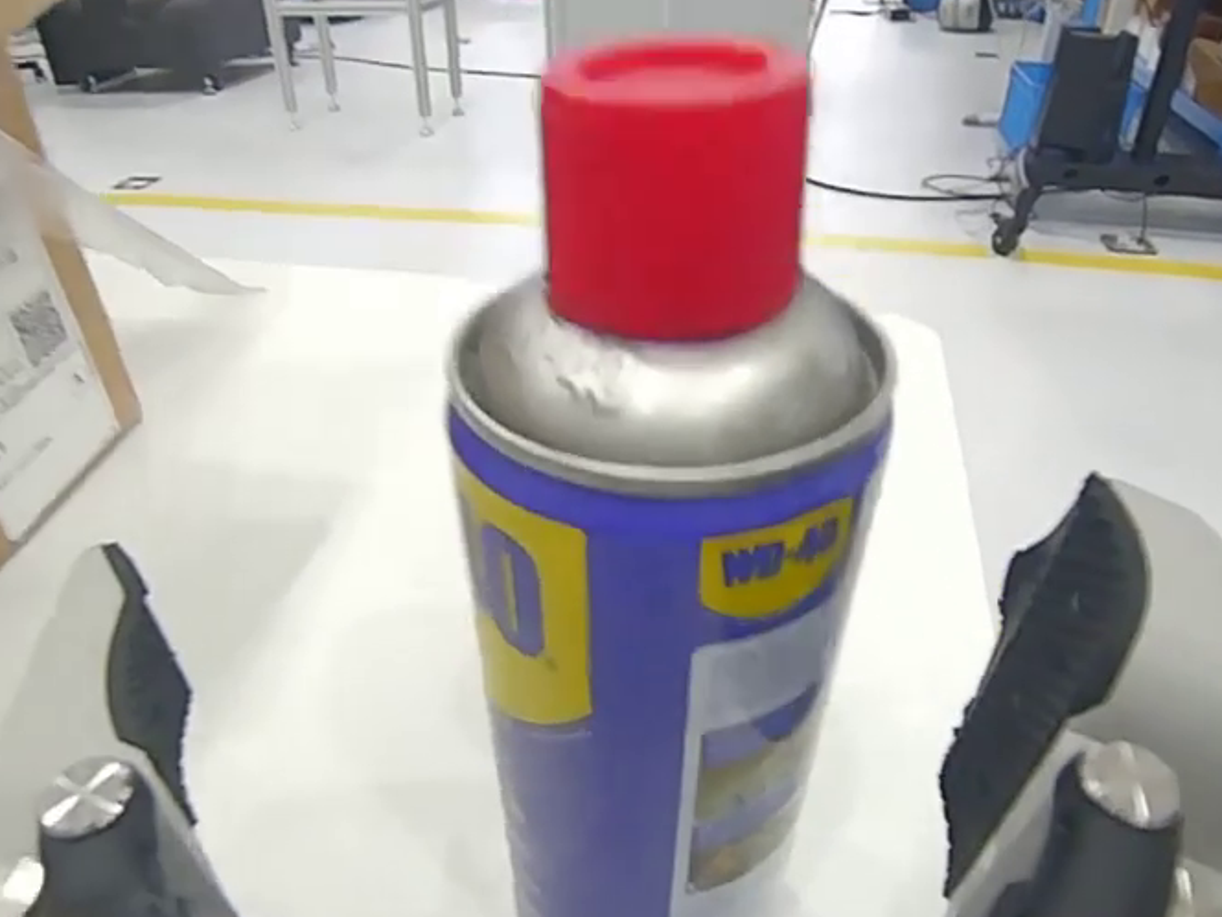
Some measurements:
Q1. How much jaw opening does the red cap require (mm)? Leave out the unit.
A1. 29

Q2. Looking at this photo, what's the depth of the red cap (mm)? Leave out the unit.
A2. 94

